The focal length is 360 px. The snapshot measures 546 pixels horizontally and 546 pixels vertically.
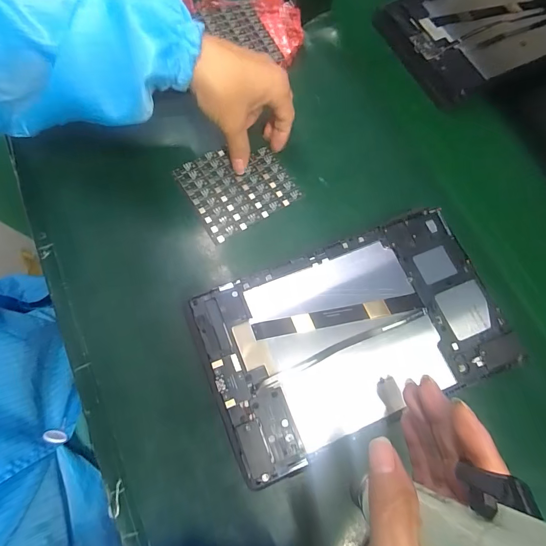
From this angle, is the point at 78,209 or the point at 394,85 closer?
the point at 78,209

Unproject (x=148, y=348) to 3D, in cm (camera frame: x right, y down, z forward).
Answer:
(-10.7, 6.5, 31.3)

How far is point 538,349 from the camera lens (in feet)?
1.05

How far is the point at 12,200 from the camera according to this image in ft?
2.50

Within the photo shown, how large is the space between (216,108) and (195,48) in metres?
0.05

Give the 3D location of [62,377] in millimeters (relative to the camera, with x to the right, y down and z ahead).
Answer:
(-216, 107, 374)

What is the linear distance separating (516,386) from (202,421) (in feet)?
0.86

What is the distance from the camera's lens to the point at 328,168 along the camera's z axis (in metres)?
0.38

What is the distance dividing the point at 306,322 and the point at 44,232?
0.26 m

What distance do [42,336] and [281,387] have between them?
25.2 cm

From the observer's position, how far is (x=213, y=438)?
0.938ft

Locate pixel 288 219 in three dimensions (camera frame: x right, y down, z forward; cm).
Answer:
(1.5, -5.2, 35.5)

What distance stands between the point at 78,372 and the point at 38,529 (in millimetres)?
124

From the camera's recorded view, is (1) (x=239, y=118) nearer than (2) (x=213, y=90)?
No

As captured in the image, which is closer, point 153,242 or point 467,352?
point 467,352

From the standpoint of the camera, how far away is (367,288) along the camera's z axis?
0.31 meters

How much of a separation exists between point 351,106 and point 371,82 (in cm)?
4.2

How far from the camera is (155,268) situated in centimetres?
33.3

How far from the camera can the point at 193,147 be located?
37.3cm

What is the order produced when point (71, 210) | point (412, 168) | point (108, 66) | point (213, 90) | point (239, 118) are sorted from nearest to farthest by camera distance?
point (108, 66)
point (213, 90)
point (239, 118)
point (71, 210)
point (412, 168)

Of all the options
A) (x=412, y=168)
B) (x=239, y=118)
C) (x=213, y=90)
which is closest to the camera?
(x=213, y=90)

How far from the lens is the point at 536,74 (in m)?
0.42

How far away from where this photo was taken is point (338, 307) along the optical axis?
0.30 m
